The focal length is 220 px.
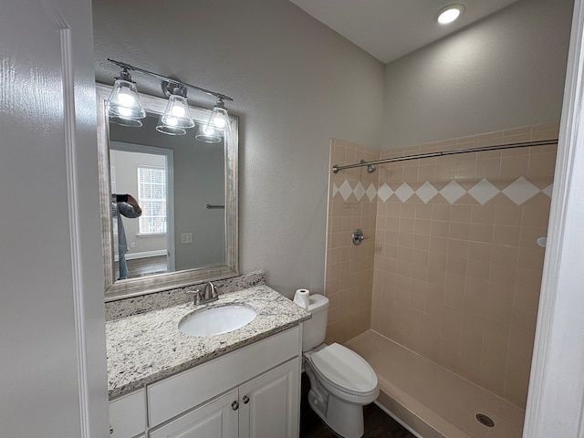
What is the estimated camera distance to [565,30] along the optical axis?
1270 mm

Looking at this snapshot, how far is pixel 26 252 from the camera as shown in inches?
11.0

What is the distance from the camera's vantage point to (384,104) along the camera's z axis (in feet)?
6.85

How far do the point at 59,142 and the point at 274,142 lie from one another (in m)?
1.15

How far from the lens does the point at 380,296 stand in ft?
7.06

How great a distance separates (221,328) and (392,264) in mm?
1591

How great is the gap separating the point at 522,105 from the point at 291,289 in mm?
1916

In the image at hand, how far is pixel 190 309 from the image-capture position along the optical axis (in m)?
1.10

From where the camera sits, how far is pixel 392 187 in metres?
2.06

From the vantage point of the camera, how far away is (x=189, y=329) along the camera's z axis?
3.49 ft

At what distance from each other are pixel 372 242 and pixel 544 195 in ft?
3.79

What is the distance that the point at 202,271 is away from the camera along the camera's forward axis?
4.05 ft

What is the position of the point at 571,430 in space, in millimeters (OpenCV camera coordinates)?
(444, 335, 356)

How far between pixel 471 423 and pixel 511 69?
2.25 metres

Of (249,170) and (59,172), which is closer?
(59,172)

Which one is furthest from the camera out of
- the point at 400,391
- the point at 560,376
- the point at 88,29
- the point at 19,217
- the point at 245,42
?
the point at 400,391

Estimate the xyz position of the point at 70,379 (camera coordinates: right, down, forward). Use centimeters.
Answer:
(-37, 27, 38)

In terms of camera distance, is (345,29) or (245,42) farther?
(345,29)

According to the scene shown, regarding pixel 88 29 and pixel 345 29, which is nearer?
pixel 88 29

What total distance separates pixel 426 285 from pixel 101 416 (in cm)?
206

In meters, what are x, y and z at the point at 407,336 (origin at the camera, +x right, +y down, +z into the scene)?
(1.02, 1.04, 1.99)

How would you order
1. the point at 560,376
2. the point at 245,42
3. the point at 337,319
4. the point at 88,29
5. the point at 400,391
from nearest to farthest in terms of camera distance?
the point at 560,376
the point at 88,29
the point at 245,42
the point at 400,391
the point at 337,319

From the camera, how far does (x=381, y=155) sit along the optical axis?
2.14m
